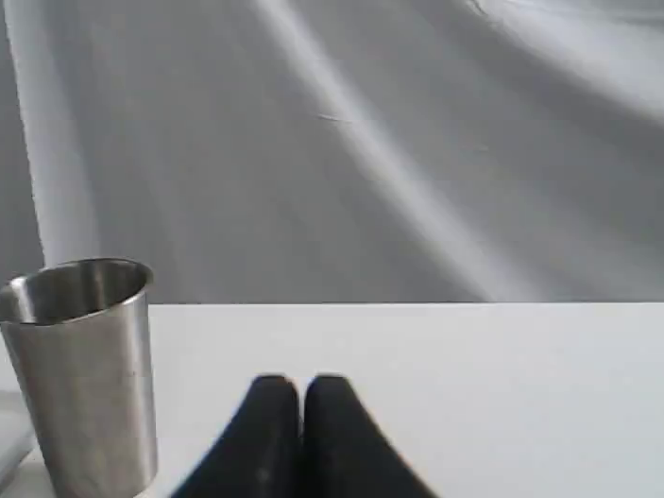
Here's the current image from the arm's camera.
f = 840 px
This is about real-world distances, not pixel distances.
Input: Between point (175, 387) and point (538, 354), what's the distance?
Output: 270 mm
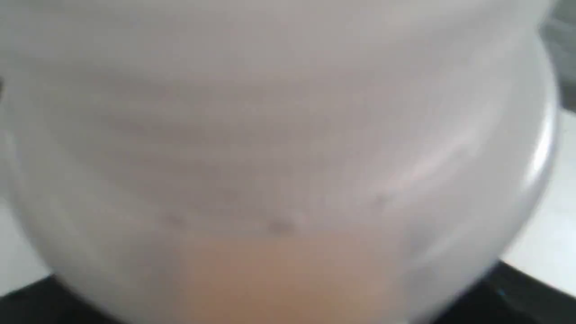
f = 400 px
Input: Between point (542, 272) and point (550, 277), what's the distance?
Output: 9 mm
